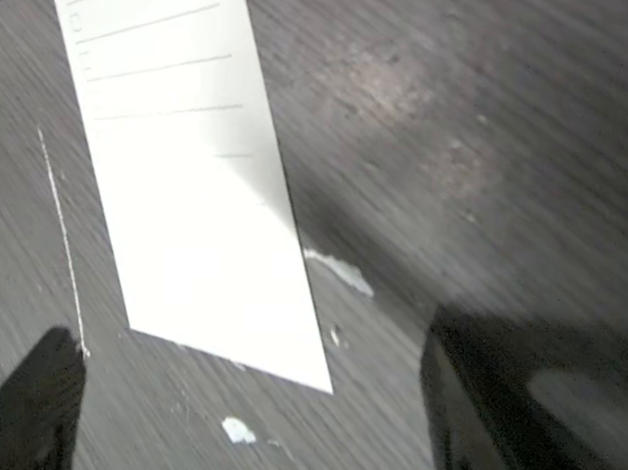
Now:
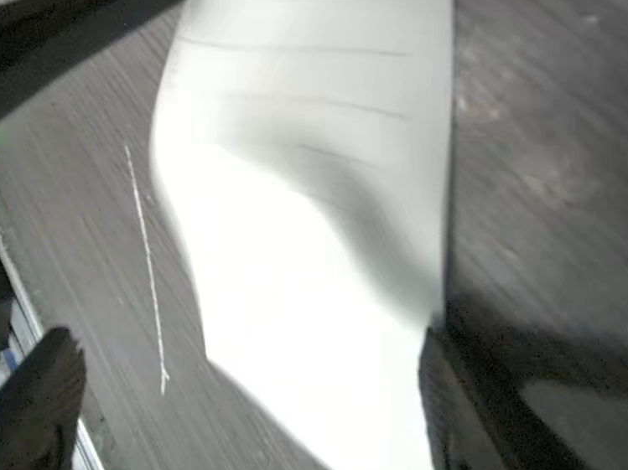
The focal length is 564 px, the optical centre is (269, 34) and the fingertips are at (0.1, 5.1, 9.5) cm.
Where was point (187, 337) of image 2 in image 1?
[106, 310]
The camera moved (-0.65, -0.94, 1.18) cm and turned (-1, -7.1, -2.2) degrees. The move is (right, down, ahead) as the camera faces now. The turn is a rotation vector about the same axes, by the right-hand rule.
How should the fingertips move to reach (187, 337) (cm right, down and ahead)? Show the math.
Match in image 1: (106, 310)
Lens distortion: small
Without the rotation = (106, 310) rotated by (1, 7.1, 2.2) degrees = (171, 285)
Disparity in y = 285 - 337 = -52 px
Pixels from centre = 285 - 34 = 251 px
Depth = (focal length * move down - pixels from centre * move ahead) / disparity = (564 * (-0.94) - 251 * 1.18) / (-52) = (-530.16 - 296.18) / (-52) = -826.34 / (-52) = 15.9 cm
Right of the camera: about -2.3 cm
Down from the camera: about 8.0 cm
From the fingertips = (right, down, depth) - fingertips = (-2.3, 8.0, 15.9) - (0.1, 5.1, 9.5) = (-2.4, 2.9, 6.4) cm
If I closed now, would that point be between the fingertips? no
